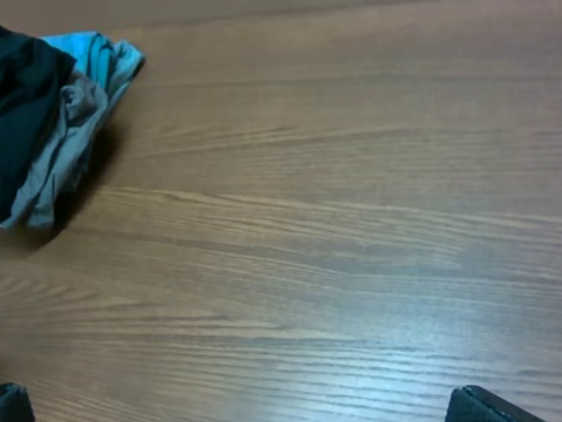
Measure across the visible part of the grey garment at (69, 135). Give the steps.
Actual span ≈ 22.5 cm
Edges: (27, 224), (95, 83)
Span in the image = √((95 - 27)² + (224 - 83)²) = 157 px
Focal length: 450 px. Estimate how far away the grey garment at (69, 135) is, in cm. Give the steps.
Depth = focal length × actual span / span in the image = 450 × 22.5 / 157 = 64.5 cm
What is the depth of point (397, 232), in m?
0.51
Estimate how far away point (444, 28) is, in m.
0.64
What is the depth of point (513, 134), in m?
0.52
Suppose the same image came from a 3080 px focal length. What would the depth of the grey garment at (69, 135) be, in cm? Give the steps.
Depth = focal length × actual span / span in the image = 3080 × 22.5 / 157 = 441.4 cm
